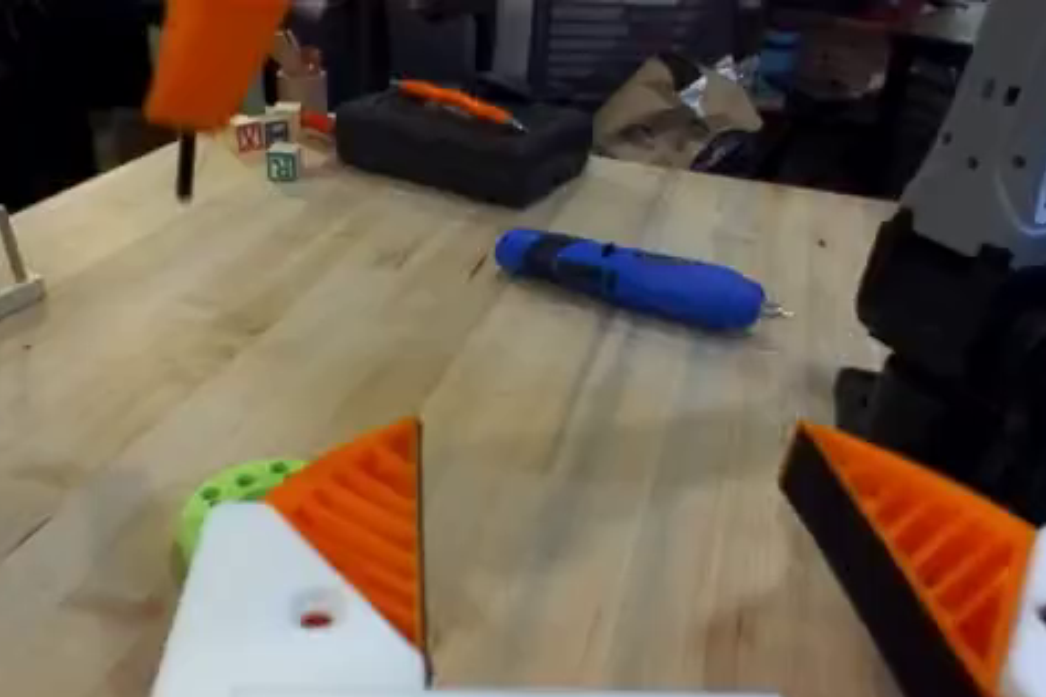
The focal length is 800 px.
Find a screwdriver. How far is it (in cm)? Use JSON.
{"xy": [693, 290], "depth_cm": 57.5}
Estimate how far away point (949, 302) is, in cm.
36.7
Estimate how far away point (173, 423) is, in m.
0.48
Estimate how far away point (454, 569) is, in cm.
39.3
